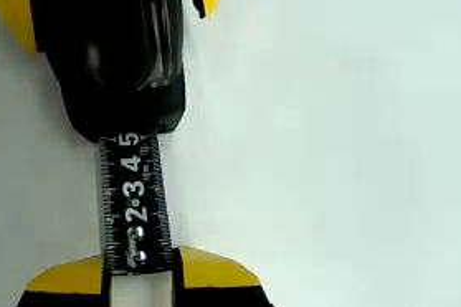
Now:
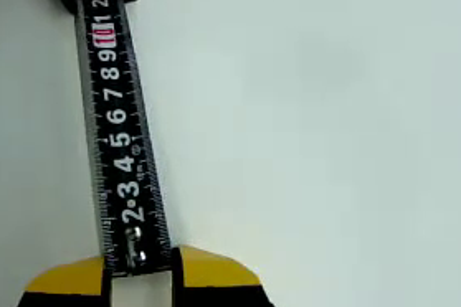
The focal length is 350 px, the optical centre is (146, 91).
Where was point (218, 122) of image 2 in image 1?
hidden
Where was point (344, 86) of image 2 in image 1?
[390, 241]
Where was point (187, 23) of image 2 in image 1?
[233, 166]
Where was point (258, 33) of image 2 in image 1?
[312, 181]
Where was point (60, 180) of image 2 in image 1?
out of view
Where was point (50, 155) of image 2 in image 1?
out of view
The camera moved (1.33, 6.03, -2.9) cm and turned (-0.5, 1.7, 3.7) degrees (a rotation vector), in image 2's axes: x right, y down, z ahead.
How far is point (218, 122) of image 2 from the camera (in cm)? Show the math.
In image 1: hidden, so can't triangulate
Depth ≈ 14.7 cm
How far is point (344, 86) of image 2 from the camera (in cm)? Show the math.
In image 1: (390, 241)
Lens distortion: too large to triangulate
Depth ≈ 14.8 cm
